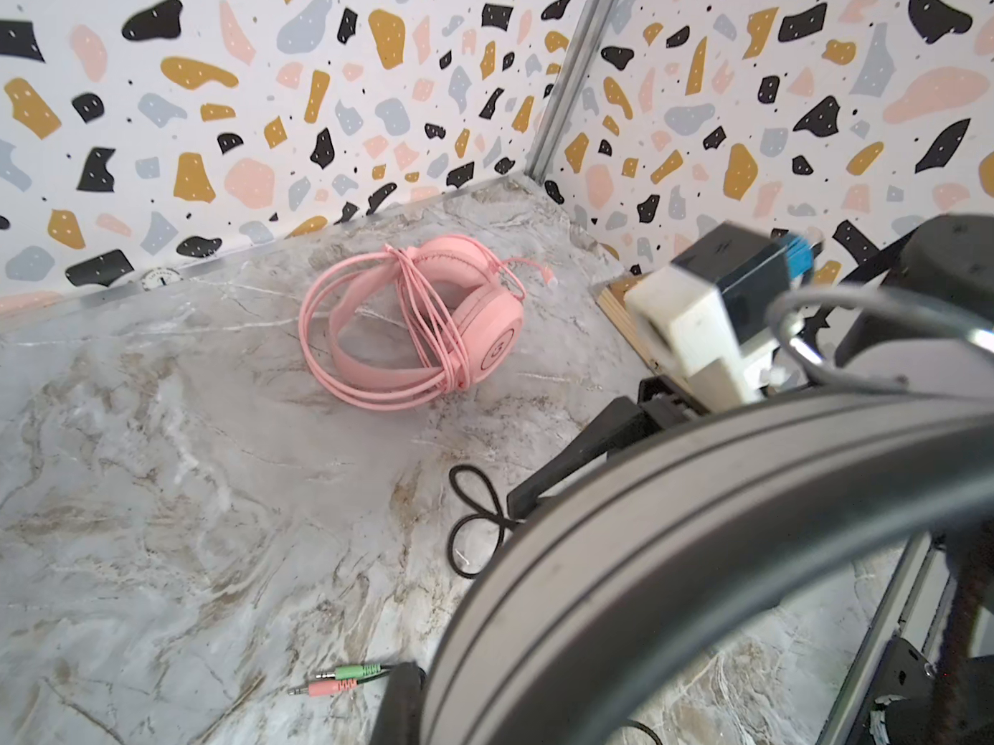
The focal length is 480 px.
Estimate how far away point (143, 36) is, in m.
0.388
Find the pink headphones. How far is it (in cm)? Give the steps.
Pixel: (464, 340)
Opposite edges: (406, 249), (453, 390)
Apparent size = √((453 − 406)² + (390 − 249)²) = 149 px
Physical size ≈ 15.1 cm
Depth = focal length × physical size ÷ apparent size = 480 × 15.1 ÷ 149 = 48.6 cm
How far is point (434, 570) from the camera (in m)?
0.424
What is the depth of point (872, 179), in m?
0.550
